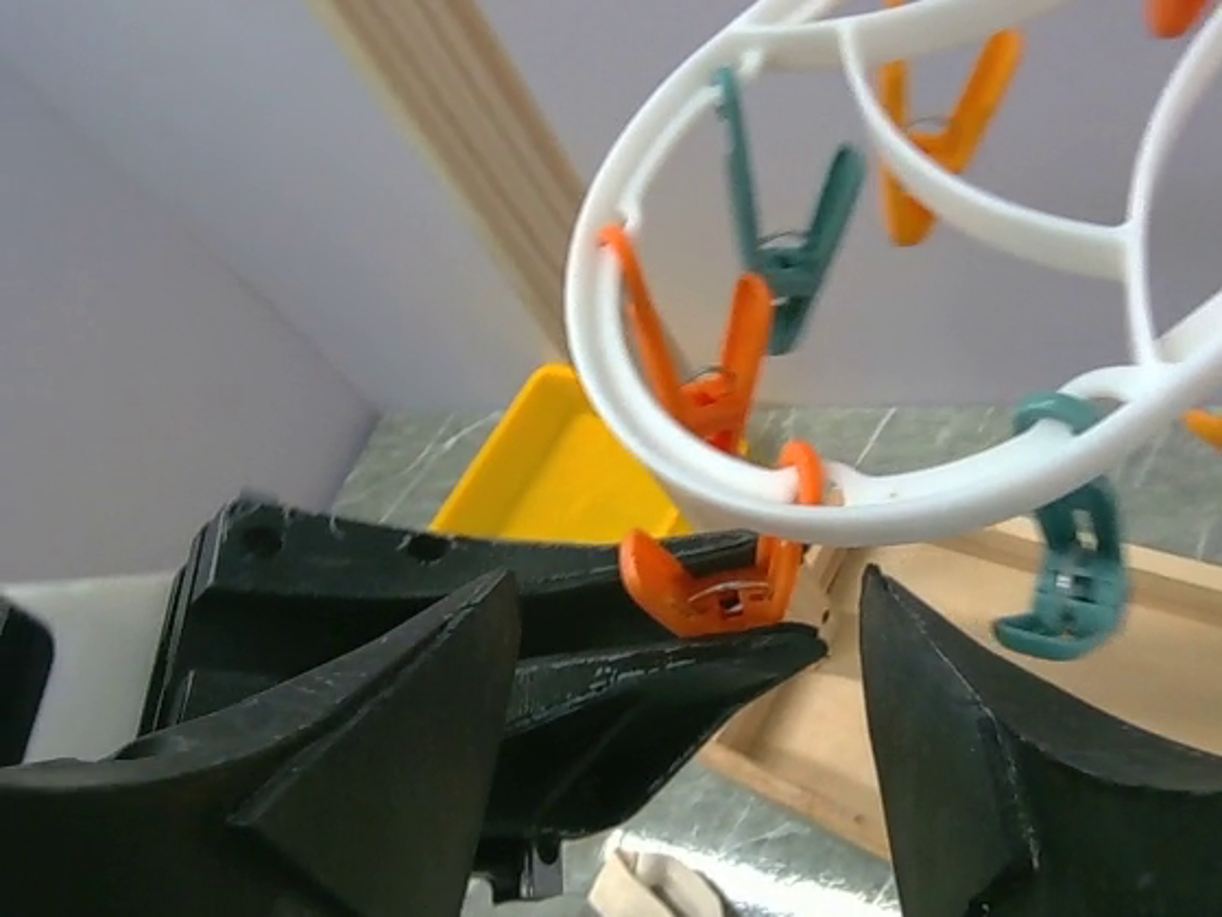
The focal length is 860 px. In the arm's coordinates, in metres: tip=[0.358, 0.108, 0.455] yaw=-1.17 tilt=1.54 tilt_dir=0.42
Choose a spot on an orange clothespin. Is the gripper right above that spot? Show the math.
Orange clothespin: at (738, 599)
Where the gripper would land: (744, 660)
Offset right in the image ~ 0.000 m
Offset up in the image ~ 0.013 m
Image right, in the arm's axes = (cos(yaw), sin(yaw)) = (cos(-1.17), sin(-1.17)) = (0.390, -0.921)
Image up, in the arm's axes = (-sin(yaw), cos(yaw)) = (0.921, 0.390)
Move = offset right * image right + offset up * image up = 0.000 * (0.390, -0.921) + 0.013 * (0.921, 0.390) = (0.012, 0.005) m
Goal = tip + move = (0.358, 0.108) + (0.012, 0.005) = (0.370, 0.113) m
Length of the move = sqrt(0.012**2 + 0.005**2) = 0.013 m
Lined up (within 0.02 m)? 0.013 < 0.02, so yes
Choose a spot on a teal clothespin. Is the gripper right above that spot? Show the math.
Teal clothespin: at (793, 260)
Where the gripper would land: (744, 660)
Offset right in the image ~ 0.023 m
Offset up in the image ~ 0.085 m
Image right, in the arm's axes = (cos(yaw), sin(yaw)) = (cos(-1.17), sin(-1.17)) = (0.390, -0.921)
Image up, in the arm's axes = (-sin(yaw), cos(yaw)) = (0.921, 0.390)
Move = offset right * image right + offset up * image up = 0.023 * (0.390, -0.921) + 0.085 * (0.921, 0.390) = (0.087, 0.012) m
Goal = tip + move = (0.358, 0.108) + (0.087, 0.012) = (0.445, 0.120) m
Length of the move = sqrt(0.087**2 + 0.012**2) = 0.088 m
Lined up (within 0.02 m)? 0.088 >= 0.02, so no
